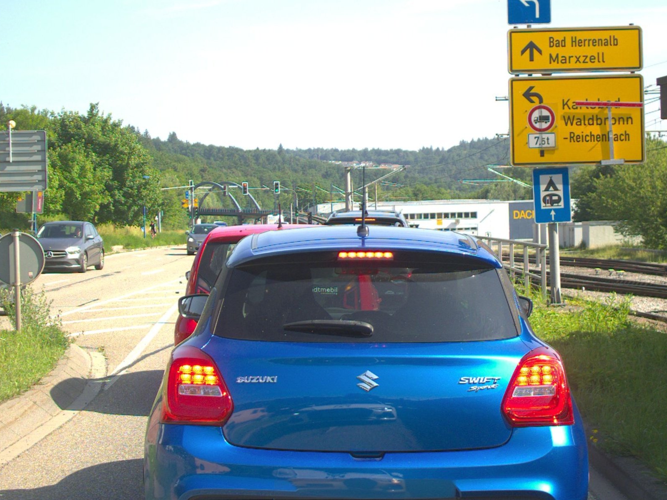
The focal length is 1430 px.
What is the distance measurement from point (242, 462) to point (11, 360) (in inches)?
310

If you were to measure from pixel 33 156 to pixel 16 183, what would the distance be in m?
1.35

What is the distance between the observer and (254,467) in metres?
5.24

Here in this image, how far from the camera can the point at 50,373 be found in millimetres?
12244

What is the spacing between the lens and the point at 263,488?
17.0 ft

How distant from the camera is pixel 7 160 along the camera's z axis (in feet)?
196

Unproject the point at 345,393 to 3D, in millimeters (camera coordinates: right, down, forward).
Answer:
(44, 524, 5258)

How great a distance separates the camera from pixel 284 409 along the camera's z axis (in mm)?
5239

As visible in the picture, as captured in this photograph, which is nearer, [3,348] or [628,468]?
[628,468]

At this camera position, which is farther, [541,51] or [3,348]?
[541,51]

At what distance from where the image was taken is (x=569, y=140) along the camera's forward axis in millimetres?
19194

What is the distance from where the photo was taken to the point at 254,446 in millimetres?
5264

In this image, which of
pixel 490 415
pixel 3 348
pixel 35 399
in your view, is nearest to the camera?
pixel 490 415

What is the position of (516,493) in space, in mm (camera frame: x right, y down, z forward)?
(666, 882, 5225)

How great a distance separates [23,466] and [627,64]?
40.9ft

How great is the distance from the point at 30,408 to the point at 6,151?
50907 mm

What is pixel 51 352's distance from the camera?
13449 millimetres

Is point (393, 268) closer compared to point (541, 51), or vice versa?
point (393, 268)

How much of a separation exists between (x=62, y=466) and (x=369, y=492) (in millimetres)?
4108

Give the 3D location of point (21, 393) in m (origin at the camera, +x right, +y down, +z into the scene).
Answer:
(-2.39, 1.10, 10.92)

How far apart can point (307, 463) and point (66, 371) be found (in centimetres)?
785

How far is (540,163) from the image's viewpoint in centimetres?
1921

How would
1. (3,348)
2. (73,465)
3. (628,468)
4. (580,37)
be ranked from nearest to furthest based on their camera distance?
(628,468)
(73,465)
(3,348)
(580,37)
